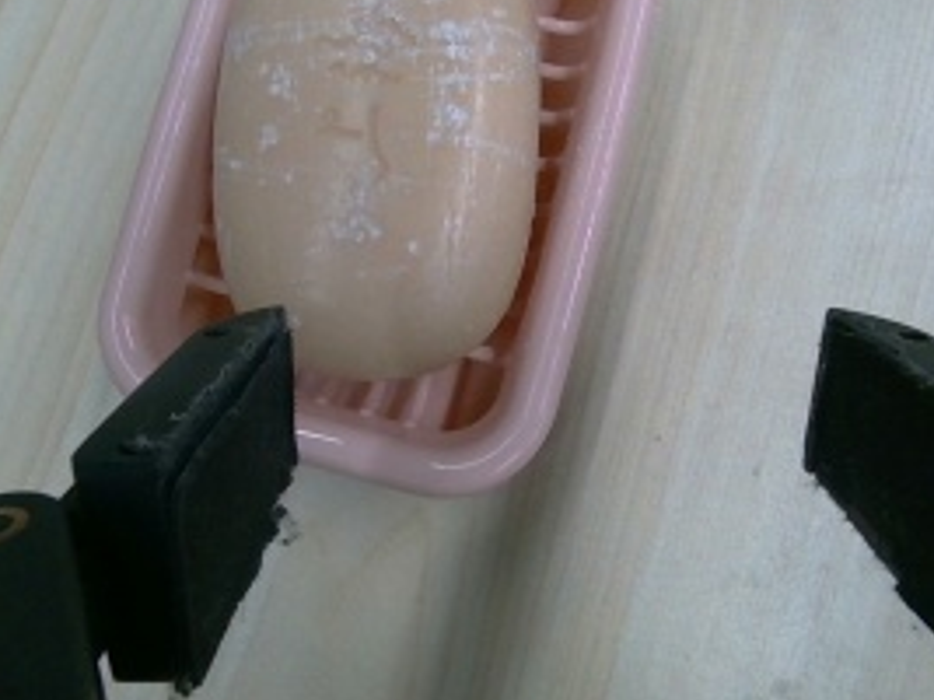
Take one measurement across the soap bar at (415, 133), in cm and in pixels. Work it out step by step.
Real size: about 5.6 cm
Edge pixels: (215, 133), (536, 133)
Size in pixels = 536 - 215 = 321 px
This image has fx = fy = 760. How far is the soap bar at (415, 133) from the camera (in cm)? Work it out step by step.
Distance from the camera = focal length * real size / size in pixels = 760 * 5.6 / 321 = 13.3 cm
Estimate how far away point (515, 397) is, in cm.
13.1
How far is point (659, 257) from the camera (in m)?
0.17
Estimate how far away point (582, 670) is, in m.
0.16
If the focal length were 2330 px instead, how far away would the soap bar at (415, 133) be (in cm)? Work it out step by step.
Distance from the camera = focal length * real size / size in pixels = 2330 * 5.6 / 321 = 40.6 cm
